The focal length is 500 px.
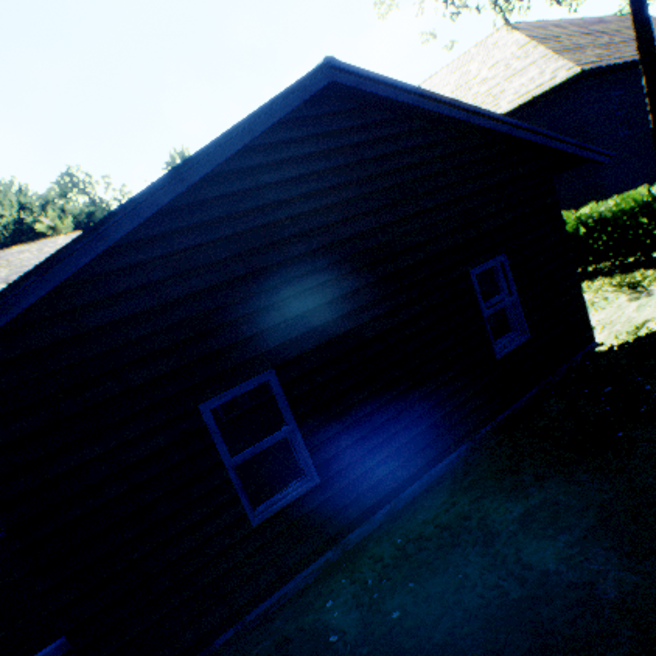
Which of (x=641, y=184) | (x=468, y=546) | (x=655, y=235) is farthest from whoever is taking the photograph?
(x=641, y=184)

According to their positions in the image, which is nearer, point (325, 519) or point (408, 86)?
point (325, 519)

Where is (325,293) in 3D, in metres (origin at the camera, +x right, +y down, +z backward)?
(-0.03, -0.44, -6.64)

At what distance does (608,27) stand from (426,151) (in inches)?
1050

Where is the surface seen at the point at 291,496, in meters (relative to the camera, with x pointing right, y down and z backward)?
(-0.46, 2.10, -6.01)

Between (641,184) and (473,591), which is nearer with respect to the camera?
(473,591)

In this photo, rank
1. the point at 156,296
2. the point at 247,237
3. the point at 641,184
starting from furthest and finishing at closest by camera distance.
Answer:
the point at 641,184, the point at 247,237, the point at 156,296

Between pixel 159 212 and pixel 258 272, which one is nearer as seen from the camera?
pixel 159 212

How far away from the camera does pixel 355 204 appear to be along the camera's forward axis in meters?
7.08

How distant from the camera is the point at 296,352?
6296 millimetres

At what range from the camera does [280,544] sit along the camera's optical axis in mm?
5872

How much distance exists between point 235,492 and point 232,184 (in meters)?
3.62

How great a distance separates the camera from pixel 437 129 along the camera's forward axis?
817cm

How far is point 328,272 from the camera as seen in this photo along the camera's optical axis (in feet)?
22.0

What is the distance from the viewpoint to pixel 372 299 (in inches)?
279

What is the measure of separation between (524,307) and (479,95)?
1743 centimetres

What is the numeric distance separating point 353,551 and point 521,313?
5190mm

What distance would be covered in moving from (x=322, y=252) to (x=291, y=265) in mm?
522

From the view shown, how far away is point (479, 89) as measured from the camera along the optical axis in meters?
23.3

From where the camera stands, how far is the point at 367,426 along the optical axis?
6793 millimetres

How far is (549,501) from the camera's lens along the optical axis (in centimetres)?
504

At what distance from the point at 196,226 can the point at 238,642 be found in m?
4.63

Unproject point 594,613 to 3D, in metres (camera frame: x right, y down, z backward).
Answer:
(1.99, 2.14, -3.52)
